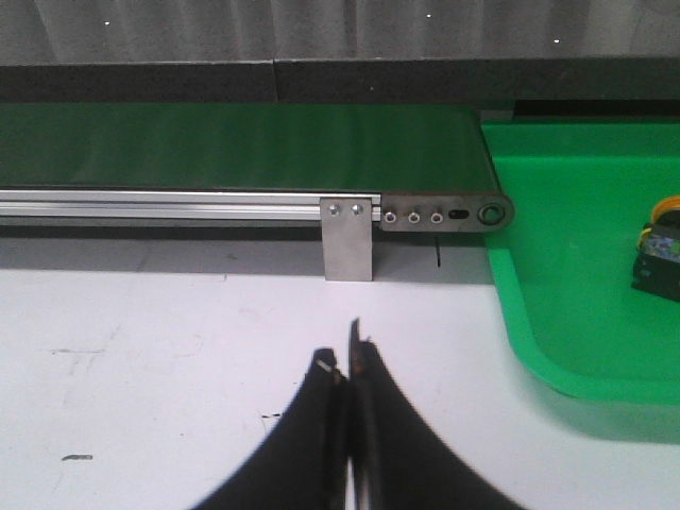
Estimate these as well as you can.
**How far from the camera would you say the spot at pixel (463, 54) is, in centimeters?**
Around 47.3 centimetres.

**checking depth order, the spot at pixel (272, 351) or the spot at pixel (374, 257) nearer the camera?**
The spot at pixel (272, 351) is closer to the camera.

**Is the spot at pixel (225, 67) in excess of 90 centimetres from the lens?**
no

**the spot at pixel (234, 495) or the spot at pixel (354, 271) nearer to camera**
Looks like the spot at pixel (234, 495).

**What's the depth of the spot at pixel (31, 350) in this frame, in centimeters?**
I'd estimate 32.7 centimetres.

